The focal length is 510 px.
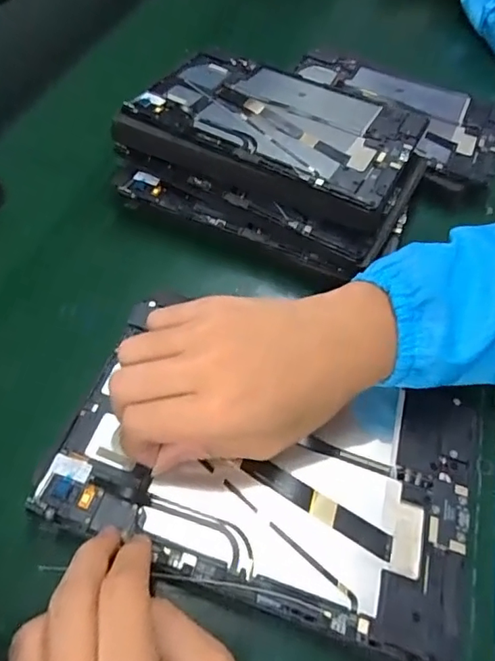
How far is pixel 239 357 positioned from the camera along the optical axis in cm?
27.6

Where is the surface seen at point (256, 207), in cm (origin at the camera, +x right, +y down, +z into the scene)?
(0.8, -10.3, 40.8)

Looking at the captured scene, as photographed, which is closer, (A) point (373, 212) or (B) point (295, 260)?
(A) point (373, 212)

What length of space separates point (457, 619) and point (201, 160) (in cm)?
34.6

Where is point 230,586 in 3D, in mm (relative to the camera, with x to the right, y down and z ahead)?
(-9, 129, 294)

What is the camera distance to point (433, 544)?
12.19 inches

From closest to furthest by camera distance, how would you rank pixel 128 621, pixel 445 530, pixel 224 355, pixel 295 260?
pixel 128 621
pixel 224 355
pixel 445 530
pixel 295 260

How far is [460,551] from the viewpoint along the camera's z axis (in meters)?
0.308

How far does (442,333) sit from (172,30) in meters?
0.834

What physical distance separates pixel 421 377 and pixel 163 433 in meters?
0.154

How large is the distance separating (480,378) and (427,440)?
5.4 cm

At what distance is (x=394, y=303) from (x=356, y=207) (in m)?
0.102

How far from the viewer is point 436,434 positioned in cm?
34.2

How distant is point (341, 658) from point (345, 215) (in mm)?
271

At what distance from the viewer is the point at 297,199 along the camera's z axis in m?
0.395

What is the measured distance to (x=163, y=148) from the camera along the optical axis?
420 mm

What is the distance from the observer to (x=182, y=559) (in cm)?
29.9

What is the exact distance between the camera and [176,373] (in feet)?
0.924

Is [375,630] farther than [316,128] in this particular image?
No

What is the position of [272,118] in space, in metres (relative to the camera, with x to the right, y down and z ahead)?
(0.022, -0.190, 0.430)

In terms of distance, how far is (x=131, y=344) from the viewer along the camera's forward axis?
298 millimetres

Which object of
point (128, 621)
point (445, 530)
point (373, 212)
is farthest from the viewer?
point (373, 212)
